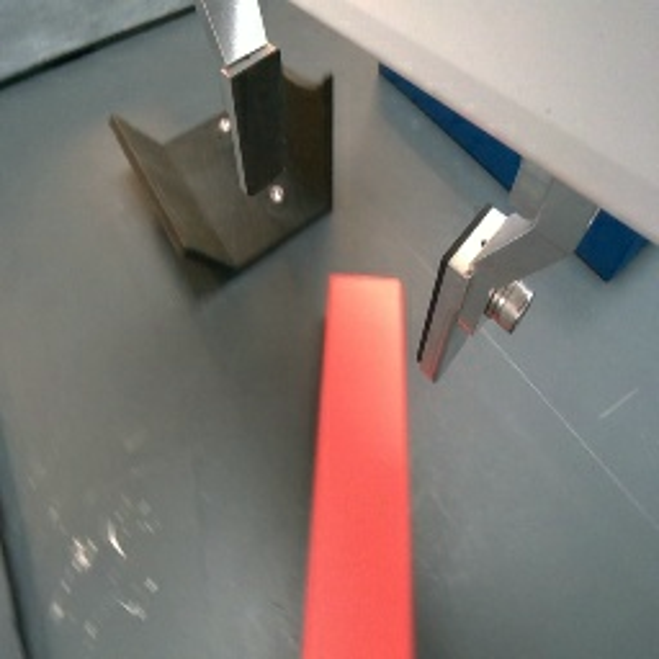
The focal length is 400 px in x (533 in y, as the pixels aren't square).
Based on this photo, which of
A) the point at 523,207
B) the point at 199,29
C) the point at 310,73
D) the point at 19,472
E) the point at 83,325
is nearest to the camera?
the point at 523,207

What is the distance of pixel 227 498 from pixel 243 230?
0.131 metres

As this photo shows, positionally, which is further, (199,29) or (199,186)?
(199,29)

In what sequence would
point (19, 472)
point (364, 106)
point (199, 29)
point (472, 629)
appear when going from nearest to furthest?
point (472, 629), point (19, 472), point (364, 106), point (199, 29)

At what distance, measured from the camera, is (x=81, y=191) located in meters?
0.298

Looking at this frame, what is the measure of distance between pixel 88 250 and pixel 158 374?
0.098m

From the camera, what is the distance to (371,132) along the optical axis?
1.053 ft

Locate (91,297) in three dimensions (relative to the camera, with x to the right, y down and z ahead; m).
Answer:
(-0.146, -0.015, 0.252)

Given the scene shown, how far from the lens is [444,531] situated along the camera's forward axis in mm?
186

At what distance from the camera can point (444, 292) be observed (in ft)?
0.393

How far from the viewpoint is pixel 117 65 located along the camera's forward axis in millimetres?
375

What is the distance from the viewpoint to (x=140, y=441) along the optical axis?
210 millimetres

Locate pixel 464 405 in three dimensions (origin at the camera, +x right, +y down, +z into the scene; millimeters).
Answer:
(76, 31, 214)

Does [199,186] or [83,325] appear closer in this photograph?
[83,325]

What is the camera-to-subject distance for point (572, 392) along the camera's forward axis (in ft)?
0.710

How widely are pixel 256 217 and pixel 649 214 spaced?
23.6 cm

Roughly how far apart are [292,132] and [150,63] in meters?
0.195

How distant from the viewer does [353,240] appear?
0.269m

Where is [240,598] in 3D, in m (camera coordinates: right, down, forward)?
(-0.036, 0.089, 0.176)

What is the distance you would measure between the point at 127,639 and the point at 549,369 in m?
0.232

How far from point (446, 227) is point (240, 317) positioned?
5.71 inches

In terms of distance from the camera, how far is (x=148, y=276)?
259 mm
